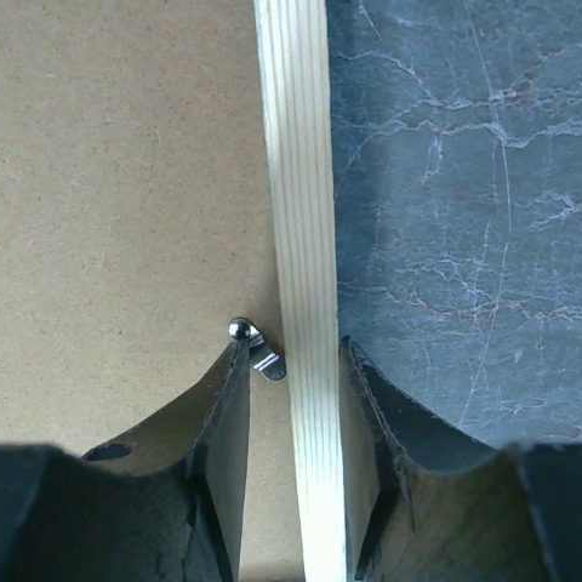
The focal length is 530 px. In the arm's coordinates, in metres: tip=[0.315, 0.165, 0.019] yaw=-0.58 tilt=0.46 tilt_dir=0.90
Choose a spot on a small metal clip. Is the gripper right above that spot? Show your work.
Small metal clip: pixel (267, 360)
Spot straight below the gripper: (295, 346)
Error right in the picture ≈ -0.008 m
Error up in the picture ≈ -0.005 m
Picture right, in the arm's axes = (cos(yaw), sin(yaw)) = (cos(-0.58), sin(-0.58)) = (0.836, -0.548)
Picture up, in the arm's axes = (-sin(yaw), cos(yaw)) = (0.548, 0.836)
Move = error right * picture right + error up * picture up = -0.008 * (0.836, -0.548) + (-0.005) * (0.548, 0.836) = (-0.009, 0.000) m
New position = tip + move = (0.315, 0.165) + (-0.009, 0.000) = (0.306, 0.165) m
Distance to move = sqrt((-0.009)^2 + 0.000^2) = 0.009 m
Lined up (within 0.02 m)? 0.009 < 0.02, so yes
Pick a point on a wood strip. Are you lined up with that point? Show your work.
Wood strip: pixel (306, 142)
Spot straight below the gripper: (295, 346)
Error right in the picture ≈ 0.003 m
Error up in the picture ≈ 0.058 m
Picture right, in the arm's axes = (cos(yaw), sin(yaw)) = (cos(-0.58), sin(-0.58)) = (0.836, -0.548)
Picture up, in the arm's axes = (-sin(yaw), cos(yaw)) = (0.548, 0.836)
Move = error right * picture right + error up * picture up = 0.003 * (0.836, -0.548) + 0.058 * (0.548, 0.836) = (0.034, 0.047) m
New position = tip + move = (0.315, 0.165) + (0.034, 0.047) = (0.349, 0.212) m
Distance to move = sqrt(0.034^2 + 0.047^2) = 0.058 m
Lined up (within 0.02 m)? 0.058 >= 0.02, so no
